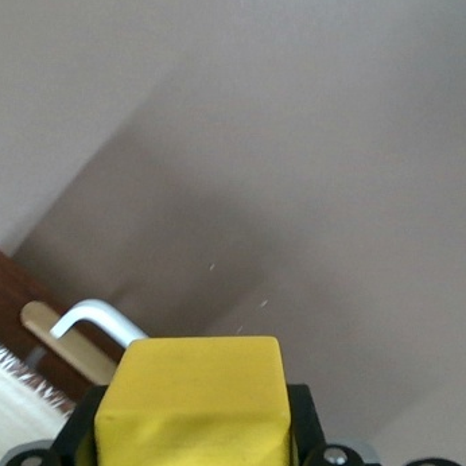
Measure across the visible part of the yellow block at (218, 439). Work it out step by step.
Actual size ≈ 4.8 cm
Edge pixels: (96, 439), (288, 439)
Size in the image = 288 - 96 = 192 px
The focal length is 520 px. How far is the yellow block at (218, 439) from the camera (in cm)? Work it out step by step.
Distance = focal length * actual size / size in the image = 520 * 4.8 / 192 = 13.0 cm
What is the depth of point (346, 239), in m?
0.427
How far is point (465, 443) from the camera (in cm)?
47.0
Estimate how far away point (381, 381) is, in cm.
45.9
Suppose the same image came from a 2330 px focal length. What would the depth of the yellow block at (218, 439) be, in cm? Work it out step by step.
Distance = focal length * actual size / size in the image = 2330 * 4.8 / 192 = 58.2 cm
